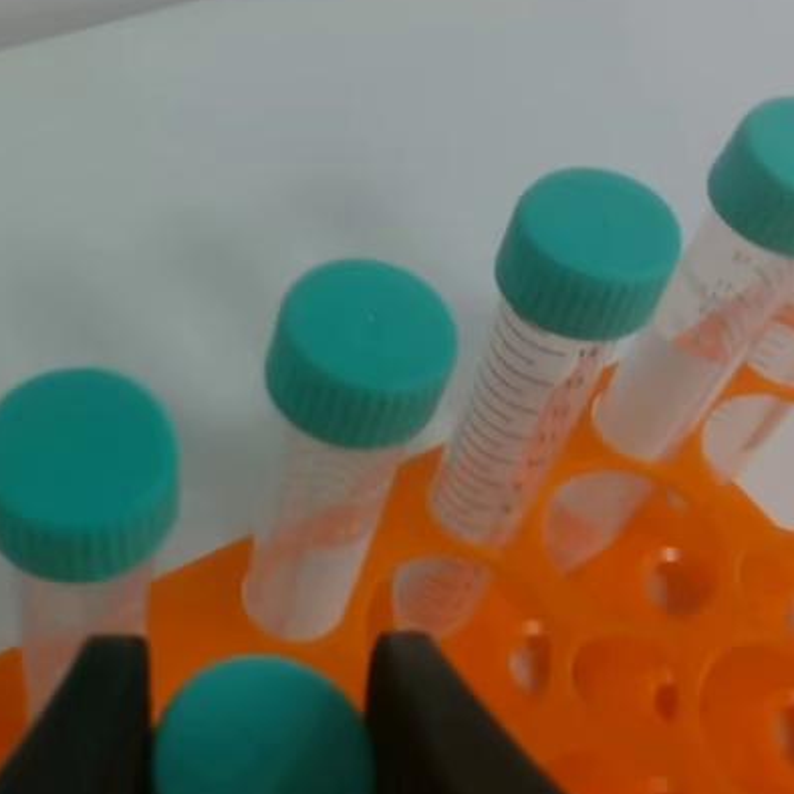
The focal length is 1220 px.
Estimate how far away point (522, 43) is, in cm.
42.6
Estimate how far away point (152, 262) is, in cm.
34.6
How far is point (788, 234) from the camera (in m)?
0.175
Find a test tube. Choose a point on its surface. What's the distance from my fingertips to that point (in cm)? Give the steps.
Where the fingertips would meet: pixel (258, 726), depth ≈ 12.4 cm
Test tube: pixel (260, 772), depth ≈ 10.7 cm
Ahead = object depth − fingertip depth = 10.7 − 12.4 = -1.7 cm
Right of the fingertips ≈ 0.0 cm
Down from the fingertips ≈ 0.0 cm
Total distance = √(ahead² + right² + down²) = √((-1.7)² + 0.0² + 0.0²) = 1.7 cm
